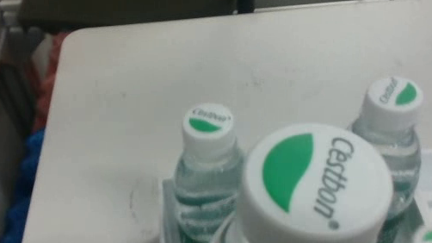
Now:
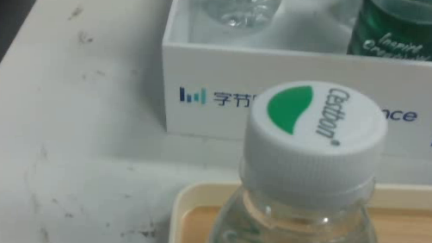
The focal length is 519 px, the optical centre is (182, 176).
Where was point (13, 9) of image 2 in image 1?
out of view
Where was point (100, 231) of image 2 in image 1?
out of view
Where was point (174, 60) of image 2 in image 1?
out of view
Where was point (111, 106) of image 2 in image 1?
out of view
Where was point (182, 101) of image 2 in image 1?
out of view
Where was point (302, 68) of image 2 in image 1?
out of view
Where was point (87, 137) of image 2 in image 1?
out of view
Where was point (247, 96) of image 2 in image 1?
out of view
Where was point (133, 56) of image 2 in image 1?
out of view
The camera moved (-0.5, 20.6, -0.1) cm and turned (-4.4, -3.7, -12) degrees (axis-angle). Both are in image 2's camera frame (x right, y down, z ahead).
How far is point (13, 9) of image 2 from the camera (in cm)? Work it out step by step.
Same point in image 1: out of view, so can't triangulate
Estimated depth ~ 77.5 cm
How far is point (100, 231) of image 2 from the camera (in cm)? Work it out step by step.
Same point in image 1: out of view, so can't triangulate
Estimated depth ~ 33.2 cm
